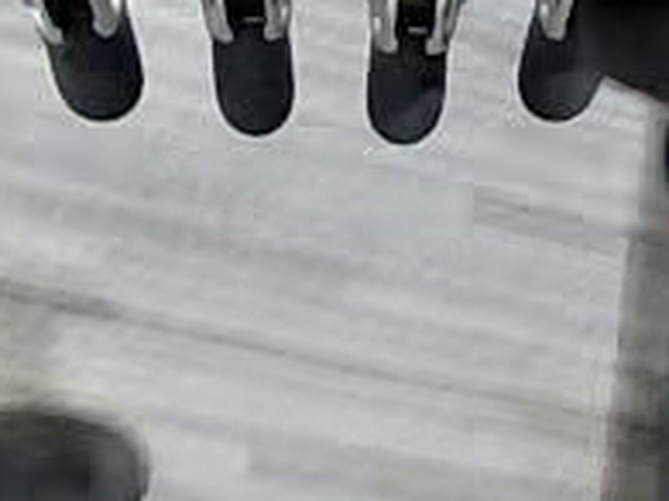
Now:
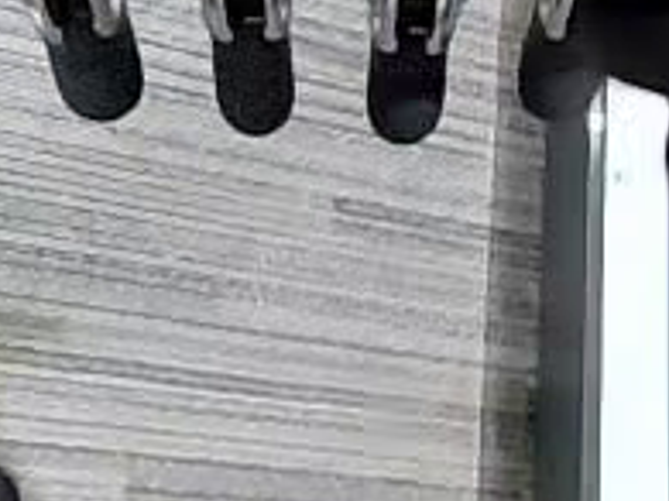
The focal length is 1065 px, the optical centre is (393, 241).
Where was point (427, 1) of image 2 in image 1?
on the gripper
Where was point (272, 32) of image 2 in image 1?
on the gripper
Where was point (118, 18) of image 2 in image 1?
on the gripper
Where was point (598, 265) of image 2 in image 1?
out of view
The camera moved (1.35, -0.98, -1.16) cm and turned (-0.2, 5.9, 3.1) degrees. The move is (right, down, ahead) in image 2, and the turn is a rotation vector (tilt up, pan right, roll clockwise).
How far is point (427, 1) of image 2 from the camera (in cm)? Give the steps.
Match in image 1: it moves with the camera, so can't triangulate
Estimated depth ≈ 15.8 cm
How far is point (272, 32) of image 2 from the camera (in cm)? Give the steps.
Match in image 1: it moves with the camera, so can't triangulate
Estimated depth ≈ 18.5 cm
